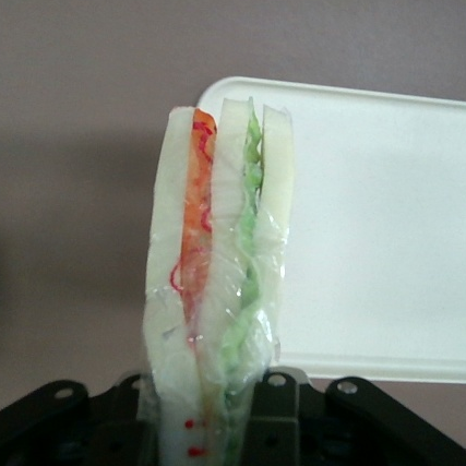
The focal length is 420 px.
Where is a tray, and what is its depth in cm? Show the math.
Location: (444, 248)
Edges: (383, 380), (415, 97)
Apparent span = sqrt((415 - 383)^2 + (380 - 97)^2) = 285 px
True span ≈ 27.0 cm
Depth = focal length * true span / apparent span = 420 * 27.0 / 285 = 39.8 cm
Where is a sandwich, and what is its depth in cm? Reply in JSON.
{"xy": [212, 269], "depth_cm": 12.3}
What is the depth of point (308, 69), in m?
0.344
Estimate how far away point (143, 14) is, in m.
0.326
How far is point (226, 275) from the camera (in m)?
0.122
